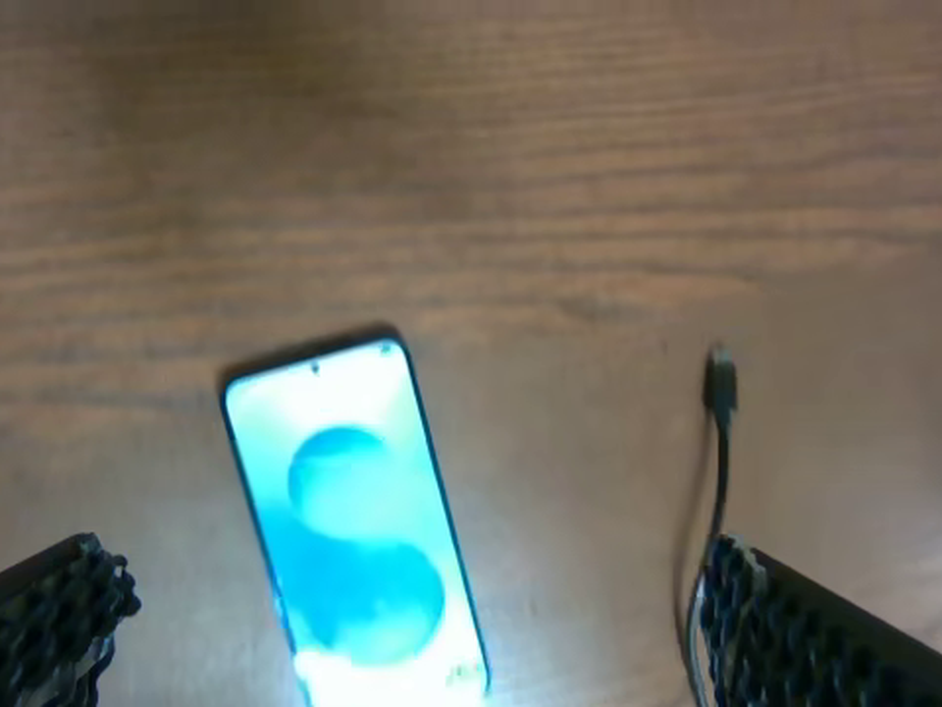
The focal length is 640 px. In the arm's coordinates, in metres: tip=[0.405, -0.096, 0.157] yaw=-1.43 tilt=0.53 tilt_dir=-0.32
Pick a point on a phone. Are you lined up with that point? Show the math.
Phone: pixel (320, 403)
Spot straight below the gripper: (314, 447)
Offset right in the image ≈ 0.002 m
Offset up in the image ≈ 0.017 m
Image right, in the arm's axes = (cos(yaw), sin(yaw)) = (cos(-1.43), sin(-1.43)) = (0.140, -0.990)
Image up, in the arm's axes = (-sin(yaw), cos(yaw)) = (0.990, 0.140)
Move = offset right · image right + offset up · image up = 0.002 · (0.140, -0.990) + 0.017 · (0.990, 0.140) = (0.017, 0.000) m
Target = tip + move = (0.405, -0.096) + (0.017, 0.000) = (0.422, -0.096) m
Distance to move = √(0.017² + 0.000²) = 0.017 m
Lined up (within 0.02 m)? 0.017 < 0.02, so yes
